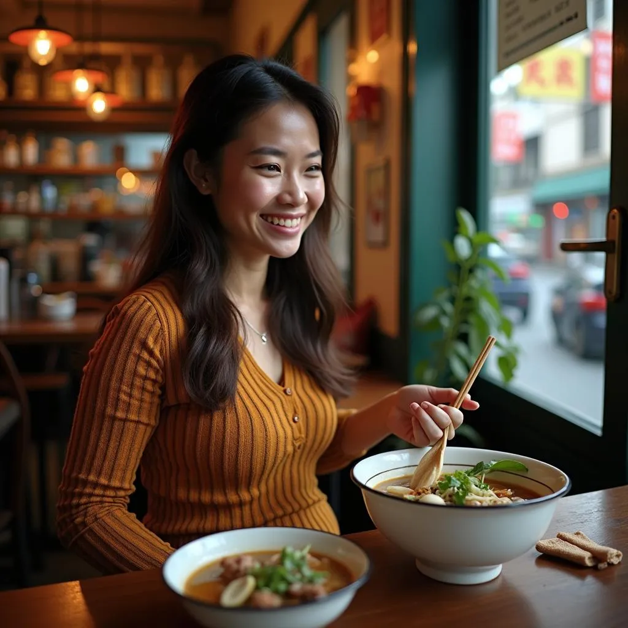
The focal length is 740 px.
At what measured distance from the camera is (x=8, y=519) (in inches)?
103

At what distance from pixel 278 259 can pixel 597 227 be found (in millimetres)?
983

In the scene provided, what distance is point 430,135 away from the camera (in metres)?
2.80

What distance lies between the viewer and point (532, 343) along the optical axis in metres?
2.81

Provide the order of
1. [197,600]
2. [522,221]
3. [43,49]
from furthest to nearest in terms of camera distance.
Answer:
[43,49]
[522,221]
[197,600]

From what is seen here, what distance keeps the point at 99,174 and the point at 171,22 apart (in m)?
1.64

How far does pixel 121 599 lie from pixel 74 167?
6.57 m

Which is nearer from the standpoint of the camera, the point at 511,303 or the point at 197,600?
the point at 197,600

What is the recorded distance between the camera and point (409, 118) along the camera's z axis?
2828mm

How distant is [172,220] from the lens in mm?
1473

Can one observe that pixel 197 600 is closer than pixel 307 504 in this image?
Yes

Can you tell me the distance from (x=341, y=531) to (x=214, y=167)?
1.81m

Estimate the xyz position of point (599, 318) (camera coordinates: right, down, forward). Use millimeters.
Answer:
(858, 14, 2232)

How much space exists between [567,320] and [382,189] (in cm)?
105

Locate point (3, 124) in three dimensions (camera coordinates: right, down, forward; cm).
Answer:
(-291, -177, 696)

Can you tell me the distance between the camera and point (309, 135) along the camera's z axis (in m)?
1.44

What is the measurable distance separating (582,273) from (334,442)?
1.12 metres

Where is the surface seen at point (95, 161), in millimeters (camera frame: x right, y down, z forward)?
(-2062, -1437, 7008)

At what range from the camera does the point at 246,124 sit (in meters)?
1.40

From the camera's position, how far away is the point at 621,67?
5.61 ft

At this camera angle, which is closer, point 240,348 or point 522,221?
point 240,348

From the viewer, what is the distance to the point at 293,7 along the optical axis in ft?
15.8

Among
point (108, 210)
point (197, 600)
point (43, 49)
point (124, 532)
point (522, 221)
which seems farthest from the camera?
point (108, 210)
